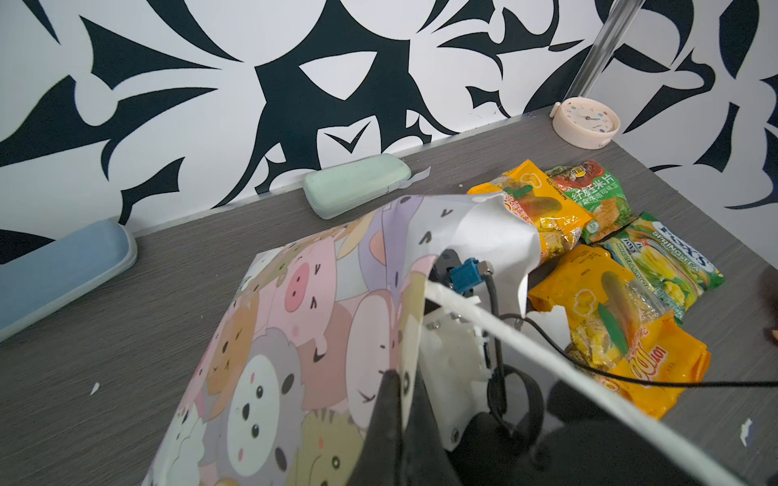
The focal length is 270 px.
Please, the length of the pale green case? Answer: 17.0 centimetres.
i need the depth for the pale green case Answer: 42.8 centimetres.
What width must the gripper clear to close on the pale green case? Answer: 7.1 centimetres.
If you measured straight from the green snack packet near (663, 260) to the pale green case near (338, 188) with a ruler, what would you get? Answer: 49.7 centimetres.
